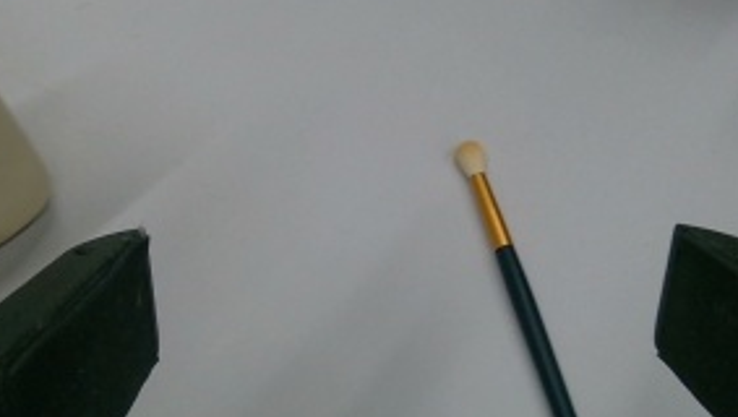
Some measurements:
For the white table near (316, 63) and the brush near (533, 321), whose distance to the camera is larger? That would be the white table.
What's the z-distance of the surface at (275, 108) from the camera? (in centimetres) Maybe 25.9 cm.
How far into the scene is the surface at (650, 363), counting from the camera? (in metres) I'd say 0.191 m.
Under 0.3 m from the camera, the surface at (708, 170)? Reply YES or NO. YES
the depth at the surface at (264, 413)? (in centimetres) That's 17.9 cm.
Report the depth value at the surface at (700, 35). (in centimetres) Approximately 29.2 cm.
